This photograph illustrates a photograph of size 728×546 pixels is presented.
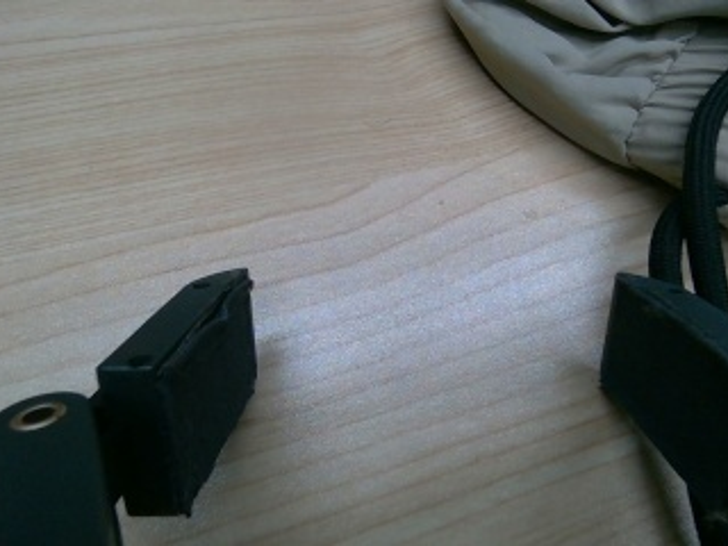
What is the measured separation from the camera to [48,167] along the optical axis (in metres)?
0.133

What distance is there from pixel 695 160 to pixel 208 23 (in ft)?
0.489

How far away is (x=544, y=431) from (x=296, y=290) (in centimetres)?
6.1

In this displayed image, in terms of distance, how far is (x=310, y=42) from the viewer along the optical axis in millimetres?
158

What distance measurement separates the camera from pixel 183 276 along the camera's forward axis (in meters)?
0.116

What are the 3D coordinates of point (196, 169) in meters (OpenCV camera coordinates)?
(-0.044, -0.028, 0.132)

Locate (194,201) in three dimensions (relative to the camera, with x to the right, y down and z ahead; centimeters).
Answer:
(-4.3, -1.8, 12.7)

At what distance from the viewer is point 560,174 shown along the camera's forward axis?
0.428 feet

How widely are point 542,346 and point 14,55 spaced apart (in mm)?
176

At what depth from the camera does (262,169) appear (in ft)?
0.433

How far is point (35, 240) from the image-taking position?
0.122 meters

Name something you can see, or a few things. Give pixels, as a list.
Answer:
- black cord [710, 171]

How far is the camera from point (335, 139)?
0.137 metres

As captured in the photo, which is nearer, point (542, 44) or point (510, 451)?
point (510, 451)

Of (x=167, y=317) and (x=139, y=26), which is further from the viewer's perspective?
(x=139, y=26)

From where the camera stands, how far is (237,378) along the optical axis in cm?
8.1

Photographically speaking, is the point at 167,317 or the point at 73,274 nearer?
the point at 167,317
